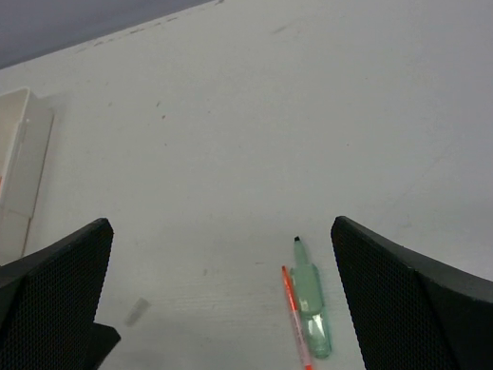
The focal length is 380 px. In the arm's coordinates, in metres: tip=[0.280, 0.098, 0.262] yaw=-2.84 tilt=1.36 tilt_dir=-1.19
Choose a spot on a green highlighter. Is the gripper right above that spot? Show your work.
Green highlighter: at (305, 274)
Spot straight below the gripper: (320, 302)
Error right in the image ≈ -0.012 m
Error up in the image ≈ 0.027 m
Image right, in the arm's axes = (cos(yaw), sin(yaw)) = (cos(-2.84), sin(-2.84)) = (-0.955, -0.297)
Image up, in the arm's axes = (-sin(yaw), cos(yaw)) = (0.297, -0.955)
Move = error right × image right + error up × image up = -0.012 × (-0.955, -0.297) + 0.027 × (0.297, -0.955) = (0.019, -0.022) m
Goal = tip + move = (0.280, 0.098) + (0.019, -0.022) = (0.299, 0.076) m
Distance to move = √(0.019² + (-0.022)²) = 0.029 m
Lined up (within 0.02 m)? 0.029 ≥ 0.02, so no
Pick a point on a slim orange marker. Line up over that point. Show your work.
Slim orange marker: at (303, 349)
Spot straight below the gripper: (320, 302)
Error right in the image ≈ -0.022 m
Error up in the image ≈ -0.039 m
Image right, in the arm's axes = (cos(yaw), sin(yaw)) = (cos(-2.84), sin(-2.84)) = (-0.955, -0.297)
Image up, in the arm's axes = (-sin(yaw), cos(yaw)) = (0.297, -0.955)
Move = error right × image right + error up × image up = -0.022 × (-0.955, -0.297) + (-0.039) × (0.297, -0.955) = (0.009, 0.044) m
Goal = tip + move = (0.280, 0.098) + (0.009, 0.044) = (0.289, 0.142) m
Distance to move = √(0.009² + 0.044²) = 0.045 m
Lined up to begin with (within 0.02 m)? 0.045 ≥ 0.02, so no
